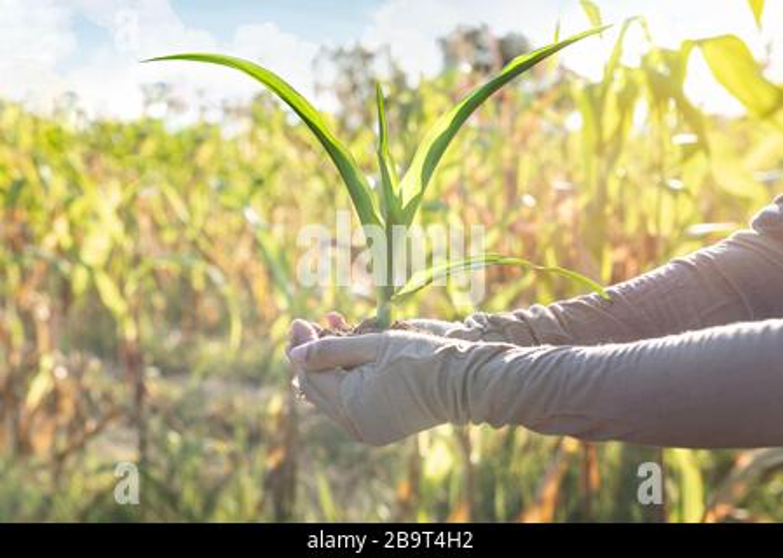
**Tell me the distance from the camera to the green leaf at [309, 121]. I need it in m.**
1.38

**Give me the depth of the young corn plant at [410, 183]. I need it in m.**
1.46

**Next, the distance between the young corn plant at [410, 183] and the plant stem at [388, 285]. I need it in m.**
0.09

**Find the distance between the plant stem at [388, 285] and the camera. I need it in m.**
1.46

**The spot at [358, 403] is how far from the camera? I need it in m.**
1.43

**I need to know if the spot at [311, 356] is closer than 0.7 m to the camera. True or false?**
False.

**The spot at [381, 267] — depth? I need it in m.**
1.45

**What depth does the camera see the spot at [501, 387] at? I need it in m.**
1.37

